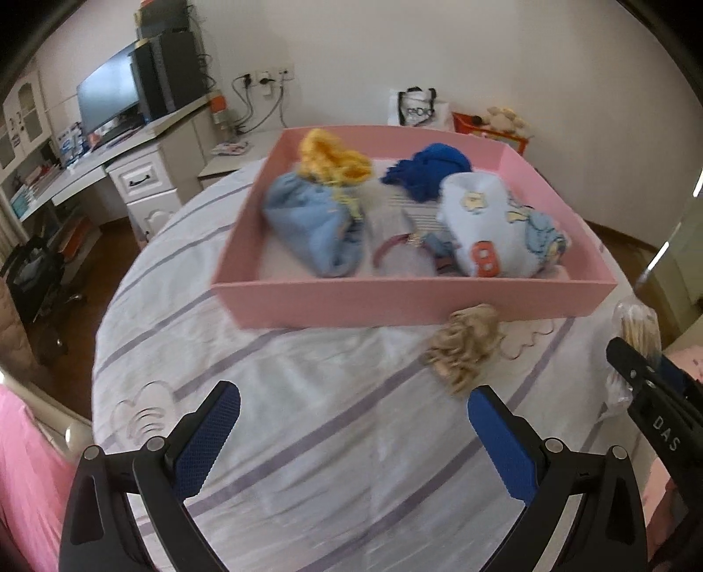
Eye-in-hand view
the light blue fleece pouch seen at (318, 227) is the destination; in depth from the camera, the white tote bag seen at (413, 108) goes closer
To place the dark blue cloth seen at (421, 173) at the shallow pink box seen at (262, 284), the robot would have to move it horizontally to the left in the image.
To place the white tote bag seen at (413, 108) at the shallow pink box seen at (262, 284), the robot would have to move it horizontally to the left in the image.
